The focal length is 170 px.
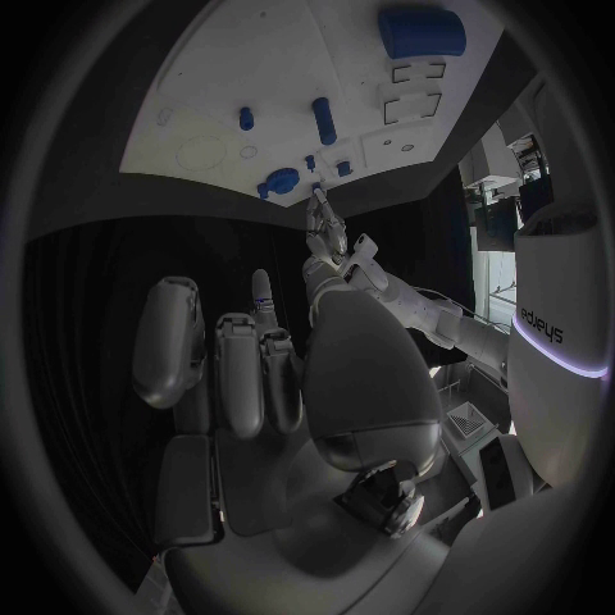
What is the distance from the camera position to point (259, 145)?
0.18m

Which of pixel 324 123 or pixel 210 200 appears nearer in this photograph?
pixel 324 123

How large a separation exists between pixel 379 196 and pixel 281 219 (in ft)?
1.17

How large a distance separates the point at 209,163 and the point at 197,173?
2.6 cm

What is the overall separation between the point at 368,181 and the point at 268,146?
30.1 cm

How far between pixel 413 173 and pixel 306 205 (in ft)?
1.03

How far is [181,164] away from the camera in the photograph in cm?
15.8

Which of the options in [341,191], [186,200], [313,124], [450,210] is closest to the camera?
[313,124]

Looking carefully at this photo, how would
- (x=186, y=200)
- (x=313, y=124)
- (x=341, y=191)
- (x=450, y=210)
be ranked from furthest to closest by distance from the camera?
(x=450, y=210), (x=341, y=191), (x=186, y=200), (x=313, y=124)

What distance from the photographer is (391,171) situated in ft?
1.09

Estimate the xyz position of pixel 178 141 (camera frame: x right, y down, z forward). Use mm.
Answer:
(-134, -142, 123)

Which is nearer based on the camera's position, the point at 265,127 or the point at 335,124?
the point at 265,127

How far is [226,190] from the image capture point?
0.896ft

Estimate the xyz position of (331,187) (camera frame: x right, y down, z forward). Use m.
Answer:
(0.070, -0.236, 0.388)

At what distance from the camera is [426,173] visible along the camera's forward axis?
0.34 m

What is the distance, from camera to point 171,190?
197 mm

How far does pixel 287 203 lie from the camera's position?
1.400ft

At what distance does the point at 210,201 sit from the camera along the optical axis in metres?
0.29

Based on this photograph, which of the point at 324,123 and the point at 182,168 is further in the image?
the point at 182,168

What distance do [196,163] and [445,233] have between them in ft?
4.63

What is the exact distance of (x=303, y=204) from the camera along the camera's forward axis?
1.564 feet

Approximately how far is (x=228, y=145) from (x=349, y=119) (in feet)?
0.50

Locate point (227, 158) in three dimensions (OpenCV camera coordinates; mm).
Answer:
(-102, -160, 187)
